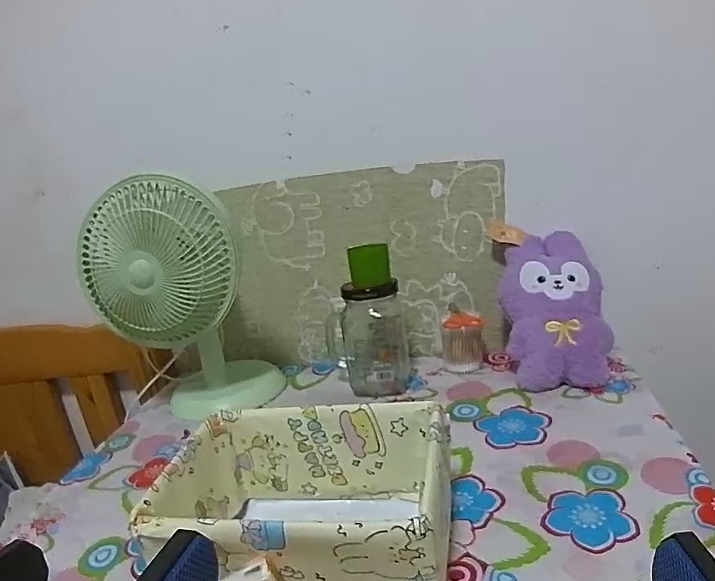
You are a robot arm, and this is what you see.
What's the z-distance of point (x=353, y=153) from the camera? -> ~74.5 centimetres
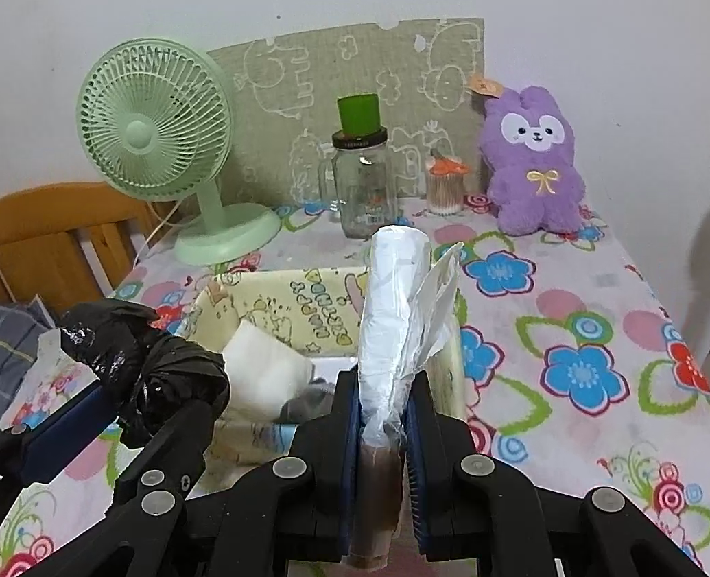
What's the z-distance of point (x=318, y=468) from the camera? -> ~8.1 centimetres
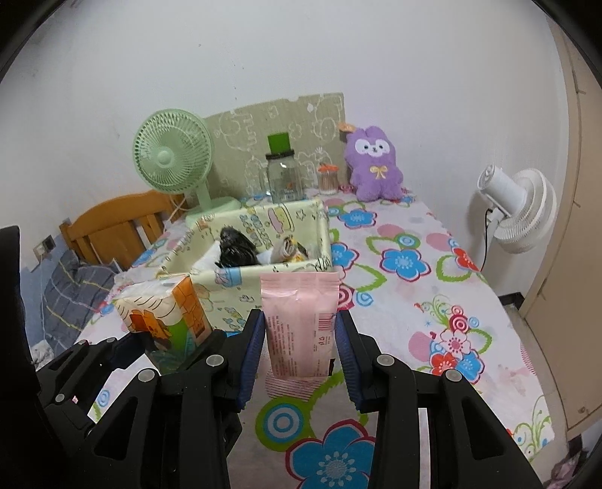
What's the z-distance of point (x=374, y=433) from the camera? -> ~15.1 centimetres
